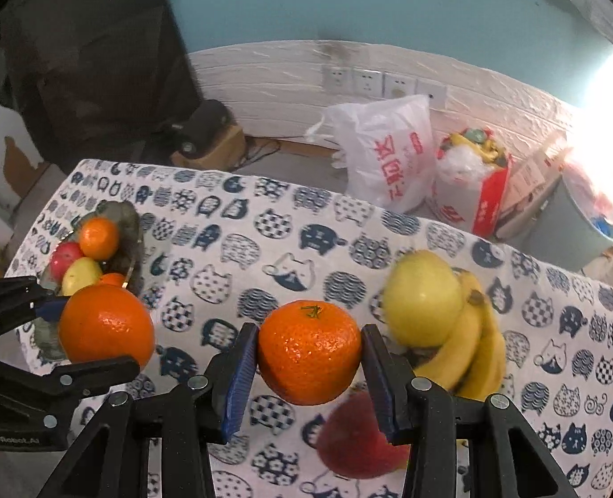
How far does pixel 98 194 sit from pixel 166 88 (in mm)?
538

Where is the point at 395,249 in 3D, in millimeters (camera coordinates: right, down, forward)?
(88, 0, 265)

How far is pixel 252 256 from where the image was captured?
280mm

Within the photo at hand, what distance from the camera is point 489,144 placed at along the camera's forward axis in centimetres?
53.3

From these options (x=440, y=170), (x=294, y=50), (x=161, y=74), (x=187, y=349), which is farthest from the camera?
(x=161, y=74)

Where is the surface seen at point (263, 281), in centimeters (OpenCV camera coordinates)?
(-4.3, 3.2, 26.9)

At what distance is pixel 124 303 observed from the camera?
13.5cm

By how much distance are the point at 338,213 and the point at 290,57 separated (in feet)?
2.12

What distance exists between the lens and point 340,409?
179mm

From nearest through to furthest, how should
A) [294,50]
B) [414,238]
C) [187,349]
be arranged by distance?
[187,349] → [414,238] → [294,50]

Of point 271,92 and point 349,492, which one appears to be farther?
point 271,92

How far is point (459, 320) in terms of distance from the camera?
0.671 feet

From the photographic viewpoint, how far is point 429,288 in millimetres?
194

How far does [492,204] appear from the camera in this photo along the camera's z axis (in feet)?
1.75

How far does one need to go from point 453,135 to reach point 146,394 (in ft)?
2.40

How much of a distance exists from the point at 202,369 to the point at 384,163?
1.948 ft

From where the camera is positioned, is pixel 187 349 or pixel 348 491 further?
pixel 187 349

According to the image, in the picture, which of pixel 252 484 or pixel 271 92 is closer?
pixel 252 484

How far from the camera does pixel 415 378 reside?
0.244ft

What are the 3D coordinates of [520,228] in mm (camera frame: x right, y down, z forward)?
(604, -67, 602)

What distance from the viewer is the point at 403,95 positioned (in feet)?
2.05

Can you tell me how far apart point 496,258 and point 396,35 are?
59.3cm

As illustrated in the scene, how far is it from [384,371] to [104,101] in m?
0.91
